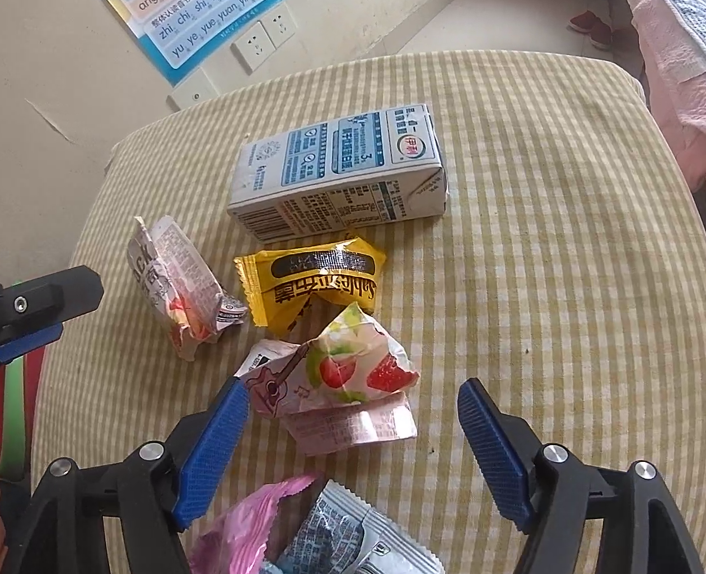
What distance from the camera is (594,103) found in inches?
7.03

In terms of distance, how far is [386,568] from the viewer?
0.105 meters

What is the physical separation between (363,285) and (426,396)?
2.23 inches

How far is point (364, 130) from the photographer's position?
163mm

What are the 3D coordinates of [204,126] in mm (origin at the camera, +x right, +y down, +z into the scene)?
(-139, -151, 278)

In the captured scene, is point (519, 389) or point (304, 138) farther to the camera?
point (304, 138)

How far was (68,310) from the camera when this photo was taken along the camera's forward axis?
3.76 inches

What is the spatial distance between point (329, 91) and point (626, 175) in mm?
227

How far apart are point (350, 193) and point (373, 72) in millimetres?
158

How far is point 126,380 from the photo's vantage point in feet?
0.631

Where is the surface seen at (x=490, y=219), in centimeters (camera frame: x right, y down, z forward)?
(7.2, -3.6, 16.9)

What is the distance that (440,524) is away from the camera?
4.72 inches

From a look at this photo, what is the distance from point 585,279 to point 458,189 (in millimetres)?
85

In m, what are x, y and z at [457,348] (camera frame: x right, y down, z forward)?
(0.047, 0.028, 0.149)

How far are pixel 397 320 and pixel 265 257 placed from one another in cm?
6.8

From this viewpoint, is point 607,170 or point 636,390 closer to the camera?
point 636,390

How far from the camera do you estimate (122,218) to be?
261 mm

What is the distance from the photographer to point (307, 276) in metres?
0.138

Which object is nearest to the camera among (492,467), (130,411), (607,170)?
(492,467)

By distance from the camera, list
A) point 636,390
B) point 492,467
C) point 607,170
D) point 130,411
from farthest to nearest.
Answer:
point 130,411, point 607,170, point 636,390, point 492,467

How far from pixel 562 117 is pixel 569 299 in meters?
0.133

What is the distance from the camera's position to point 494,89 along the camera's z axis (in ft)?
0.668

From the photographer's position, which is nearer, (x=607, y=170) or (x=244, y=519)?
(x=244, y=519)
